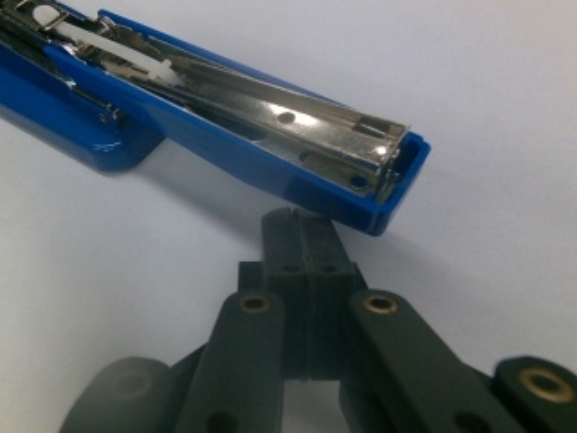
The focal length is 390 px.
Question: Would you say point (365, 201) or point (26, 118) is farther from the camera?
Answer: point (26, 118)

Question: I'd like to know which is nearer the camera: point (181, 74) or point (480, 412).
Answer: point (480, 412)

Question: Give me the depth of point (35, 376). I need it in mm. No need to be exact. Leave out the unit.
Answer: 95

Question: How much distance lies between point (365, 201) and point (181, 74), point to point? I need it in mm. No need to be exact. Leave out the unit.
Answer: 62

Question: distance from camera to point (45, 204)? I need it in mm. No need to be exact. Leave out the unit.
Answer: 122

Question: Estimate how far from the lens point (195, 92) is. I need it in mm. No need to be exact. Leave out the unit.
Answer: 103

